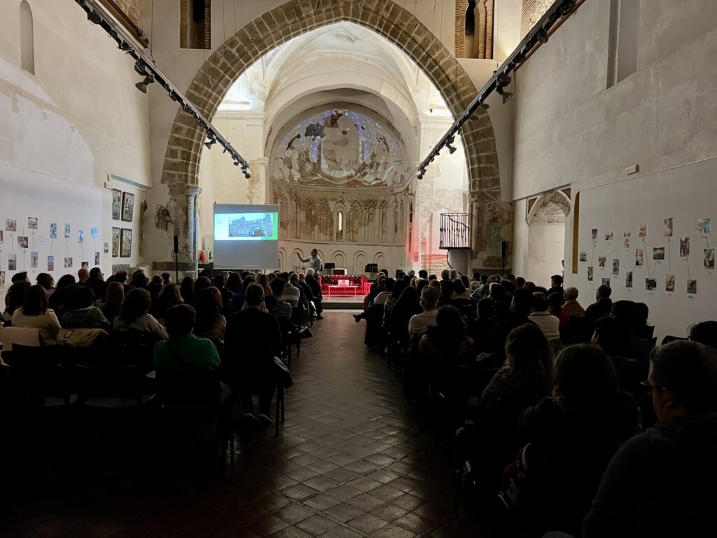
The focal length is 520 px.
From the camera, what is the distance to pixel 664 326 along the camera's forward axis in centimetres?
670

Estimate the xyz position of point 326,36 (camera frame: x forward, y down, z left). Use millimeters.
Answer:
(19406, -8666, 1189)

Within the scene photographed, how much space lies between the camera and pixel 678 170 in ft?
21.1

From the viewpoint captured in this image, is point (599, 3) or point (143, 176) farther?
point (143, 176)

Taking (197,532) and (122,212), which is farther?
(122,212)

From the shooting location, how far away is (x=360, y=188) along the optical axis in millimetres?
27859

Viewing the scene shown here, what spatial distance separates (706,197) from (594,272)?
9.67ft

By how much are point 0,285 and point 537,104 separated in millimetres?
10917

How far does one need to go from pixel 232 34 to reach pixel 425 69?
5.21m

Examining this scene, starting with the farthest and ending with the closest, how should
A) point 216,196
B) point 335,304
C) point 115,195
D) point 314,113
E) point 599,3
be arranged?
point 314,113 > point 216,196 > point 335,304 > point 115,195 > point 599,3

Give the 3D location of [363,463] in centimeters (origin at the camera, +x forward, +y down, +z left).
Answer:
(384, 144, -4)

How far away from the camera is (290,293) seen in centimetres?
867

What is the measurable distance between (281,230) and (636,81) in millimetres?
20035

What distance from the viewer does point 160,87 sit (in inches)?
533

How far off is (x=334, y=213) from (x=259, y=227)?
13.8 metres

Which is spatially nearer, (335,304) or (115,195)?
(115,195)

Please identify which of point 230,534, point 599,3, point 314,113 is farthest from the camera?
point 314,113

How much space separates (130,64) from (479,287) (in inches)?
366

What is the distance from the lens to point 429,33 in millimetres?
13883

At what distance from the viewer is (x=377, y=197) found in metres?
27.7

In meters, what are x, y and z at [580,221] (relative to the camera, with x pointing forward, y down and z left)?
(9.38, -0.85, -4.00)

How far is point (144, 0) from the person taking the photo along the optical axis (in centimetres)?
1321

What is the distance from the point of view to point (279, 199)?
2588 centimetres
